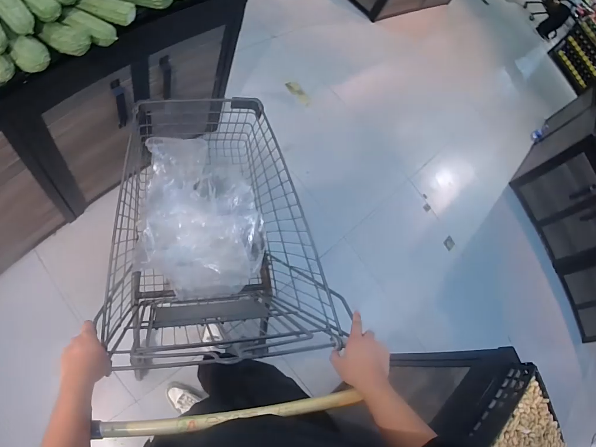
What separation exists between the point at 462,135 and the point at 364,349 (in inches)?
78.73

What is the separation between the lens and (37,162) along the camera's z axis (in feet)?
2.727

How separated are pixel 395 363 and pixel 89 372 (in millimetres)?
1014

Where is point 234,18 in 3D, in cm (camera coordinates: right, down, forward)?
(-16.9, -65.4, 99.9)

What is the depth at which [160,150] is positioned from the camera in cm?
98.5

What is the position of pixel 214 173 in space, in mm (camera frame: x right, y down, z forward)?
(-246, -151, 1052)

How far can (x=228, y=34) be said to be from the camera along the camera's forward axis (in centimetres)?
104.3

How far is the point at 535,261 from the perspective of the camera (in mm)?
1982

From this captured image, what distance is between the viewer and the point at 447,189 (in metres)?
1.910

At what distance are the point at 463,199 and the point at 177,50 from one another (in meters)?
1.660

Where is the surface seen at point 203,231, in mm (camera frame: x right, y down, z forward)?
(-248, 20, 927)

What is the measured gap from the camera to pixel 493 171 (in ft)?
6.883

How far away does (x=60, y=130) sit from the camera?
829mm

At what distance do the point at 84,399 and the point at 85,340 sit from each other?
10.3cm

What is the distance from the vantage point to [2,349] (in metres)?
1.075

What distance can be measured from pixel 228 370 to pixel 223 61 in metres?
0.985

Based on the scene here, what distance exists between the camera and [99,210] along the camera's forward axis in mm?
1293
